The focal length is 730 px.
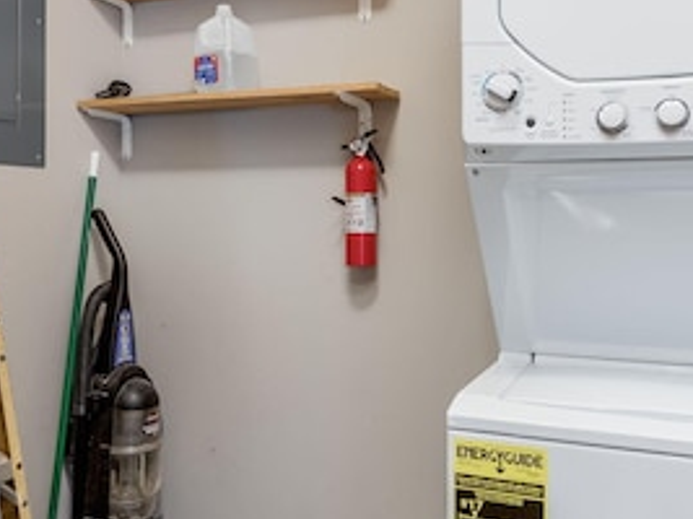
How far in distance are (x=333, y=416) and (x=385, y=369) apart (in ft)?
0.73

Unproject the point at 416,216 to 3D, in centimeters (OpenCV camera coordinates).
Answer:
(20, -13, 209)

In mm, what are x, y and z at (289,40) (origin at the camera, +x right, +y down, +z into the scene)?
(-175, -672, 2186)

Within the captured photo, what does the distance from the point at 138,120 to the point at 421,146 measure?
97cm

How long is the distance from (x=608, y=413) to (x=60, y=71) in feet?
6.07

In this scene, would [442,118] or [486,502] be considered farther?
[442,118]

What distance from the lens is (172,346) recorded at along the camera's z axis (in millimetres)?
2373

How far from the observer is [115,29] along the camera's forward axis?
238 centimetres

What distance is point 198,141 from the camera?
2.31m

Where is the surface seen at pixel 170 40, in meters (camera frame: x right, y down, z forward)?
(-0.58, -0.72, 2.35)

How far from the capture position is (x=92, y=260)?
7.75ft

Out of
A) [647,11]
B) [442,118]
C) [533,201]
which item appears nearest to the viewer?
[647,11]

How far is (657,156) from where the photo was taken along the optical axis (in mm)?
1105

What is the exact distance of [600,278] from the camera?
49.7 inches

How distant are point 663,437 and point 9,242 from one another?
5.70ft

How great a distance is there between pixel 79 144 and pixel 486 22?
1.54 metres

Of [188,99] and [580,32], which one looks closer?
[580,32]

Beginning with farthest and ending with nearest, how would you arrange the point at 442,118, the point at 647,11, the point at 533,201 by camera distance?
the point at 442,118
the point at 533,201
the point at 647,11

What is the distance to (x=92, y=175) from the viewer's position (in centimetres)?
231

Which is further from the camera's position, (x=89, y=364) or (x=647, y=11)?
(x=89, y=364)

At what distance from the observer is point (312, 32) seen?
2.16m

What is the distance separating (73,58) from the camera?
7.28 ft

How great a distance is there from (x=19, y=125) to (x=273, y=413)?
3.70ft
